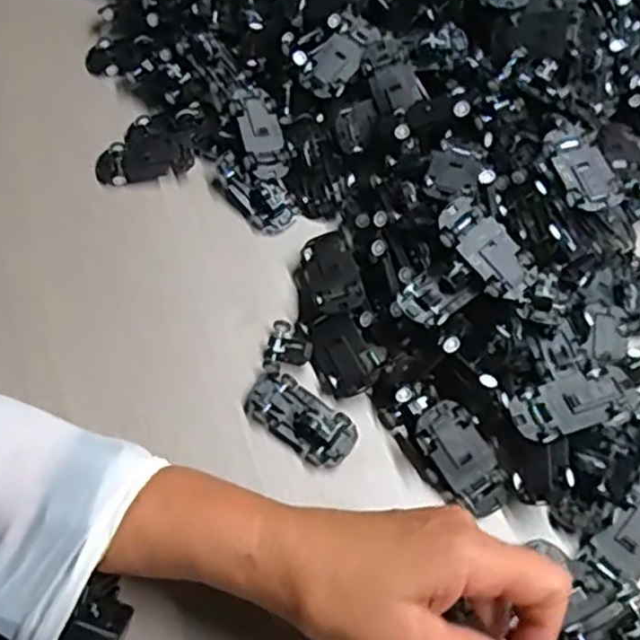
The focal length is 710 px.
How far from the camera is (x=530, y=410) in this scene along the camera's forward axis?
1.300 ft

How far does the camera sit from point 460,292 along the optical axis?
0.407 m

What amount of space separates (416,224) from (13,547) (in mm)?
275

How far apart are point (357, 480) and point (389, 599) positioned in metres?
0.117

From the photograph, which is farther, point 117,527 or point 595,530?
point 595,530

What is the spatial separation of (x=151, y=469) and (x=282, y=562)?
3.07 inches

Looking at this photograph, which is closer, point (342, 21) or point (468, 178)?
point (468, 178)

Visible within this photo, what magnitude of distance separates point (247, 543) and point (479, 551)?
0.096m

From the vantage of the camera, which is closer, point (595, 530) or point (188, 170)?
point (595, 530)

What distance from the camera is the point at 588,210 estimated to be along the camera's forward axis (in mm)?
440

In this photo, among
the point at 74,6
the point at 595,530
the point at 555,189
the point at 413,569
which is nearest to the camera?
the point at 413,569

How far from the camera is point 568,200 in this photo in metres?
0.440

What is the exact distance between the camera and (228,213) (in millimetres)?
469

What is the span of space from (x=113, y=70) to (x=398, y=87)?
0.210 m

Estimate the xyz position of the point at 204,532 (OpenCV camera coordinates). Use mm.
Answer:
(-52, 92, 304)

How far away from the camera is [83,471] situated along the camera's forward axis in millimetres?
314

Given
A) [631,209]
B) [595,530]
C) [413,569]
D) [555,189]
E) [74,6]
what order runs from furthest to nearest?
[74,6], [631,209], [555,189], [595,530], [413,569]

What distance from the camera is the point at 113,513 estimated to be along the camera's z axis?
0.307m

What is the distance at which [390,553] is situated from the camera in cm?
29.4

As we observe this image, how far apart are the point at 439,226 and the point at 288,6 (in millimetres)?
220

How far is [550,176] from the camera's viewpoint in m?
0.452

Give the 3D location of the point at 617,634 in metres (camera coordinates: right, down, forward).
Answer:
(0.144, 0.154, 0.362)

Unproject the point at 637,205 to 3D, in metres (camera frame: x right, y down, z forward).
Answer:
(0.209, -0.077, 0.491)
